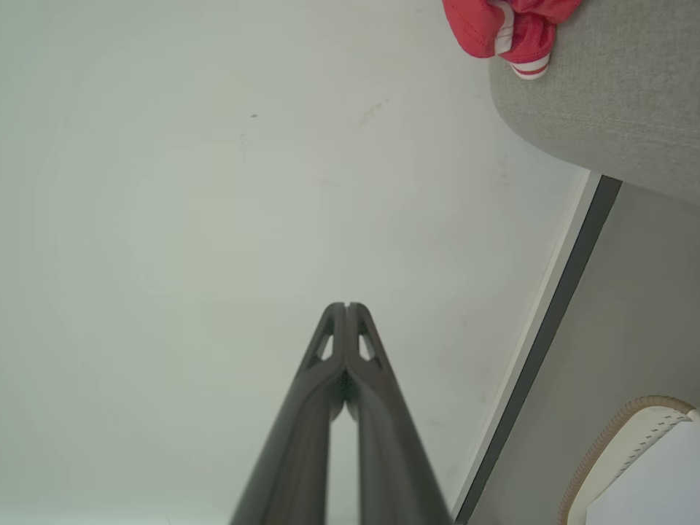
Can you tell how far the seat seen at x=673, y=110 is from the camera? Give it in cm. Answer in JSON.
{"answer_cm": 17.7}
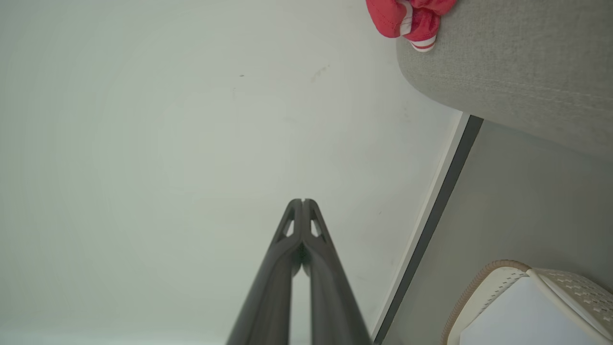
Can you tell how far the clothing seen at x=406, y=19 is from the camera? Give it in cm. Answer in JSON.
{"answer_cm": 24.2}
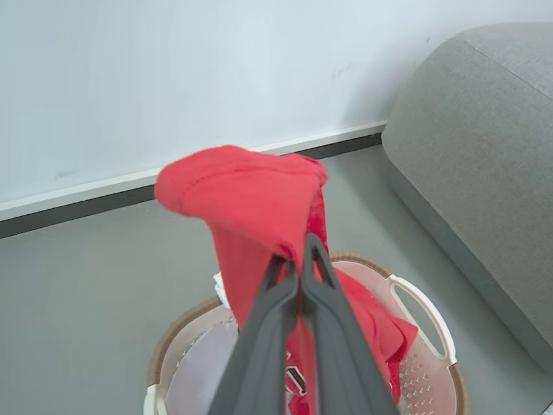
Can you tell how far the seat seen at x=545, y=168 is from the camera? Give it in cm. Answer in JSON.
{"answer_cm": 34.4}
